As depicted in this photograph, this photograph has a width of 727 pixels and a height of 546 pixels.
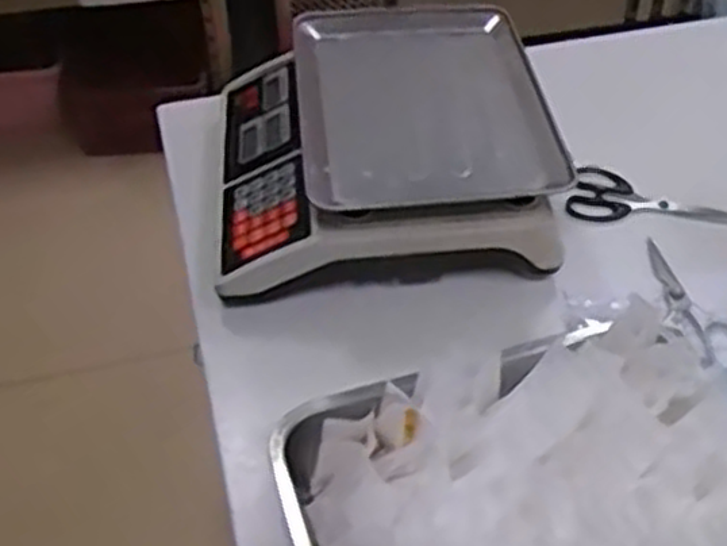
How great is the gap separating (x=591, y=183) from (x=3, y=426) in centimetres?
142.5

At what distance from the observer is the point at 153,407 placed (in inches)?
77.76

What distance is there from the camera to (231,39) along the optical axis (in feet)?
7.80

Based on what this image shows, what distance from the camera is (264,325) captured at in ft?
2.94

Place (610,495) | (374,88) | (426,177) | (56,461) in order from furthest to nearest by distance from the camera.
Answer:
(56,461)
(374,88)
(426,177)
(610,495)

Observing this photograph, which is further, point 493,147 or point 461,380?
point 493,147

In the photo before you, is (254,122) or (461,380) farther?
(254,122)

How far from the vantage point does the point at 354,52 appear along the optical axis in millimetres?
995

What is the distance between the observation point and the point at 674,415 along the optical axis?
2.313ft

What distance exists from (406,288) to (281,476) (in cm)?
24.2

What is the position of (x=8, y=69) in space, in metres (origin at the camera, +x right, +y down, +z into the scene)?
(-0.984, -0.572, 2.707)

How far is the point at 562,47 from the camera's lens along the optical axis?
125.3cm

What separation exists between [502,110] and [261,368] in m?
0.33

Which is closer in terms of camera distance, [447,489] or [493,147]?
[447,489]

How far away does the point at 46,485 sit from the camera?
194.7cm

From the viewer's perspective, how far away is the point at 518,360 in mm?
760

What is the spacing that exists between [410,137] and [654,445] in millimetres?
366

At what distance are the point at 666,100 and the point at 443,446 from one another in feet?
2.60

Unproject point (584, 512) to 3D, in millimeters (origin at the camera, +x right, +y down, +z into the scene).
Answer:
(151, 162, 632)

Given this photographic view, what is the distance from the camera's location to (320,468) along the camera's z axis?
0.72 meters

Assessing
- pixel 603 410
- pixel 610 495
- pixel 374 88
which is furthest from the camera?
pixel 374 88

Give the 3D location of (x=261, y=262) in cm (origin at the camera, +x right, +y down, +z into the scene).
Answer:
(-8.9, -1.0, 85.4)

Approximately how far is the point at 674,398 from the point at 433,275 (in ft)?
0.89
